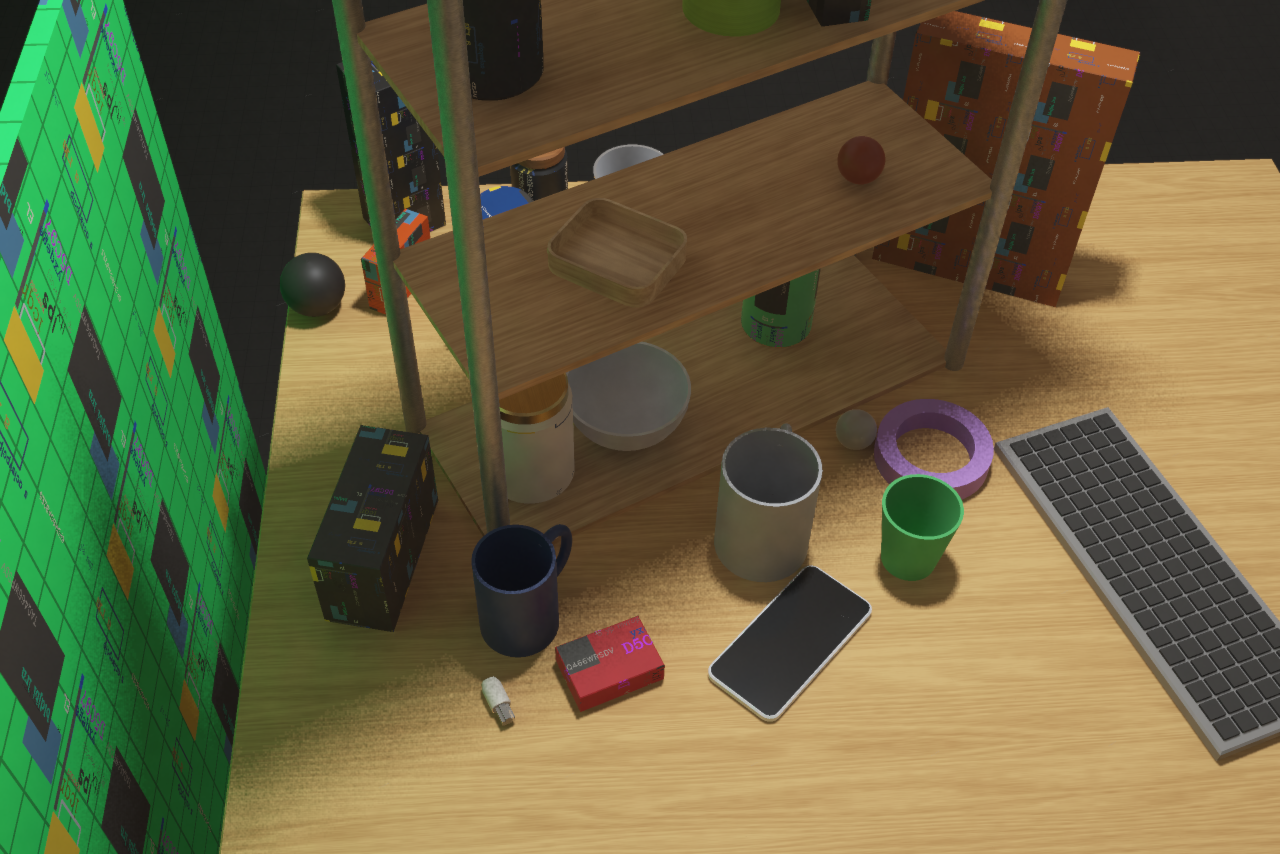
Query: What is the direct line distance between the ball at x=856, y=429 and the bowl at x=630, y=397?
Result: 0.23 m
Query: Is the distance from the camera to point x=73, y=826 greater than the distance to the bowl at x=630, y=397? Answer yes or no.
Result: No
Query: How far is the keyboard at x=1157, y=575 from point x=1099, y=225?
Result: 0.49 m
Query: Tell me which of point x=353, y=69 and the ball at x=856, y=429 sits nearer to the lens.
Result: Point x=353, y=69
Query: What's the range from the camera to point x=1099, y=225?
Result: 1.60 m
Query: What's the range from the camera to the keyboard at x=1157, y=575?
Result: 1.27 m
